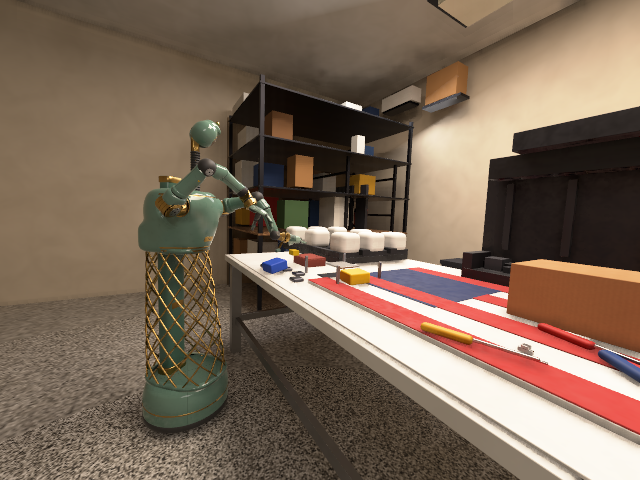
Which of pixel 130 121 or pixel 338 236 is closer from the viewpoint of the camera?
pixel 338 236

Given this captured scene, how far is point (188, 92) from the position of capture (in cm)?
337.9

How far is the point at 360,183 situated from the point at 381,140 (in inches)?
54.91

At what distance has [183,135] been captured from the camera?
339.7cm

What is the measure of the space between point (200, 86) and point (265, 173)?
1.568 meters

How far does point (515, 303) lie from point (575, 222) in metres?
0.644

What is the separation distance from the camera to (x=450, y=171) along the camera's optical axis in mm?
3403

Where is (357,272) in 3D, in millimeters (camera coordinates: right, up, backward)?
(161, -139, -1138)

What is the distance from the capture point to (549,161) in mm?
1121

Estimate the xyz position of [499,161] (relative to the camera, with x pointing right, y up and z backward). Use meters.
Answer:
(0.869, 0.380, -1.284)

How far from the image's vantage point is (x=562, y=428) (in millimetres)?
396

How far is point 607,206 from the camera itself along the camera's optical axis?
1.048 meters

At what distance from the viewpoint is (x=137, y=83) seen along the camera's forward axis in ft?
10.182

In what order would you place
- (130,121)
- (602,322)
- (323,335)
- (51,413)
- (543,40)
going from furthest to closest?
1. (130,121)
2. (543,40)
3. (323,335)
4. (51,413)
5. (602,322)

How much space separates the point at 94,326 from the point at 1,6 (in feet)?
10.365

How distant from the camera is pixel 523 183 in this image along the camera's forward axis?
50.65 inches

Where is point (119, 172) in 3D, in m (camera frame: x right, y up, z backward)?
(-2.341, 0.788, -3.096)

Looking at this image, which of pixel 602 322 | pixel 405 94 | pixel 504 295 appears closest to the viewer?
pixel 602 322

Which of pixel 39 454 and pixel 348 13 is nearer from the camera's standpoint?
pixel 39 454

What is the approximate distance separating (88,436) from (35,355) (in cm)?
112.3

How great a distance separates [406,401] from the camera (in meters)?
1.502

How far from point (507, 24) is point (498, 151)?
3.992 feet

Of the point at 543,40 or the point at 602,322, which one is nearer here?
the point at 602,322
